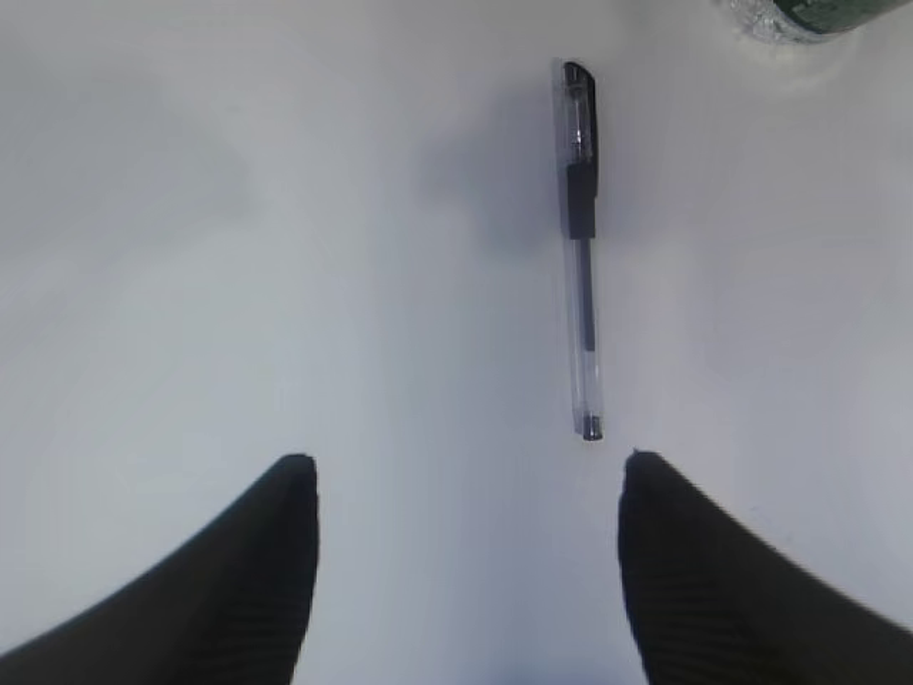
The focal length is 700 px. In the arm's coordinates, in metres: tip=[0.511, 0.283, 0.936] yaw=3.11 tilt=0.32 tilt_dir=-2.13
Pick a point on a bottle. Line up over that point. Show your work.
Bottle: pixel (785, 27)
Spot straight below the gripper: (397, 362)
Gap right in the picture ≈ 0.147 m
Gap up in the picture ≈ 0.132 m
Picture right, in the arm's axes = (cos(yaw), sin(yaw)) = (cos(3.11), sin(3.11)) = (-1.000, 0.032)
Picture up, in the arm's axes = (-sin(yaw), cos(yaw)) = (-0.032, -1.000)
Move = gap right × picture right + gap up × picture up = 0.147 × (-1.000, 0.032) + 0.132 × (-0.032, -1.000) = (-0.151, -0.127) m
Target = tip + move = (0.511, 0.283) + (-0.151, -0.127) = (0.360, 0.156) m
Distance to move = √((-0.151)² + (-0.127)²) = 0.197 m
Lined up to begin with (within 0.02 m)? 0.197 ≥ 0.02, so no
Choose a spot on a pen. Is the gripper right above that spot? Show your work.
Pen: pixel (581, 174)
Spot straight below the gripper: (397, 362)
Gap right in the picture ≈ 0.073 m
Gap up in the picture ≈ 0.075 m
Picture right, in the arm's axes = (cos(yaw), sin(yaw)) = (cos(3.11), sin(3.11)) = (-1.000, 0.032)
Picture up, in the arm's axes = (-sin(yaw), cos(yaw)) = (-0.032, -1.000)
Move = gap right × picture right + gap up × picture up = 0.073 × (-1.000, 0.032) + 0.075 × (-0.032, -1.000) = (-0.075, -0.073) m
Target = tip + move = (0.511, 0.283) + (-0.075, -0.073) = (0.436, 0.210) m
Distance to move = √((-0.075)² + (-0.073)²) = 0.105 m
Lined up (within 0.02 m)? 0.105 ≥ 0.02, so no
